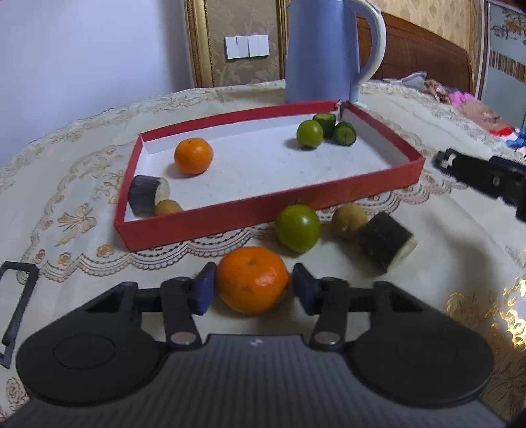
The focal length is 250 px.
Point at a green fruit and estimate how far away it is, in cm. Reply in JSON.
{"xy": [298, 227], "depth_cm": 17.1}
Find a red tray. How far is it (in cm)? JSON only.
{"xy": [260, 171], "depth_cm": 26.7}
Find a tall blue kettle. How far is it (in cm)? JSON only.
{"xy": [322, 68], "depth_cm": 37.0}
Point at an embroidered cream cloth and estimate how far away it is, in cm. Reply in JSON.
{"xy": [88, 149], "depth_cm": 37.6}
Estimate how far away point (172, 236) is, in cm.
19.0
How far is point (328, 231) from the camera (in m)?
0.198
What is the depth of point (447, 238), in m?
0.178
